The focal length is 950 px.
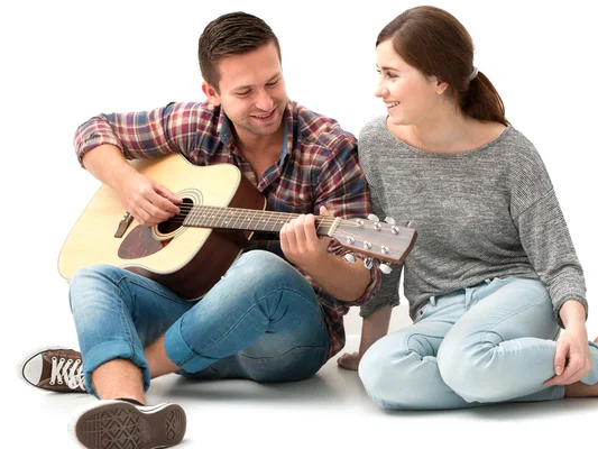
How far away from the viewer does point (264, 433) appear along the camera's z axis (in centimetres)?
209

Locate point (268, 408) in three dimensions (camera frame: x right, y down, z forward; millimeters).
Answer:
(-74, 446, 2318)

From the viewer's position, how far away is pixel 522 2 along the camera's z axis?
348 cm

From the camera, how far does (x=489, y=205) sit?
2.36m

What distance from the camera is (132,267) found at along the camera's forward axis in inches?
96.9

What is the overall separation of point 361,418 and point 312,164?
0.68 metres

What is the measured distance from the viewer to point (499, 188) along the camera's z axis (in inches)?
92.6

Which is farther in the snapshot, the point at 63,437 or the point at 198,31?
the point at 198,31

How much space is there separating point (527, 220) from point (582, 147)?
1.24 m

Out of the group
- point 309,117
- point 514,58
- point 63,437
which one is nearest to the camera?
point 63,437

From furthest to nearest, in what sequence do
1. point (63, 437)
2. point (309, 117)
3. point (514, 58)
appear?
point (514, 58)
point (309, 117)
point (63, 437)

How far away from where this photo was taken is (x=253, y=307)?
2.23 meters

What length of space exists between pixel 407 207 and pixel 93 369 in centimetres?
89

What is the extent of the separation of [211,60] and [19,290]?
150cm

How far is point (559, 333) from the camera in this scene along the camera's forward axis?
93.5 inches

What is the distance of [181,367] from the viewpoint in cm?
232

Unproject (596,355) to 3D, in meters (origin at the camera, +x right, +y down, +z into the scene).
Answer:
(0.70, 0.31, 2.25)

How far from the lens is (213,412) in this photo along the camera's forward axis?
227 centimetres

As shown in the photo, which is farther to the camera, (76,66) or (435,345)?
(76,66)

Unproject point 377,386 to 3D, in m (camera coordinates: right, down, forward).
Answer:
(0.18, 0.38, 2.23)

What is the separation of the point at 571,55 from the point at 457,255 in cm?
137

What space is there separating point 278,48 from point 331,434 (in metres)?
1.04
